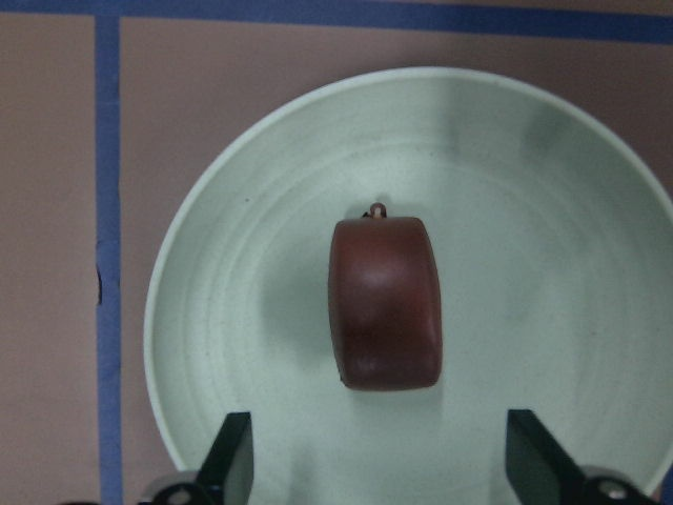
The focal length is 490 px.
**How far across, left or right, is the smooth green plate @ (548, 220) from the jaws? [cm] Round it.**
Right by 7 centimeters.

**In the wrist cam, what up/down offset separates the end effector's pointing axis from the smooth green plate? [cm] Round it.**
Up by 7 centimeters.

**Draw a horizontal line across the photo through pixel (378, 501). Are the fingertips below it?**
No.

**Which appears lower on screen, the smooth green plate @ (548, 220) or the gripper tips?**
The gripper tips.

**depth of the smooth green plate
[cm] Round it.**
~18 centimeters.

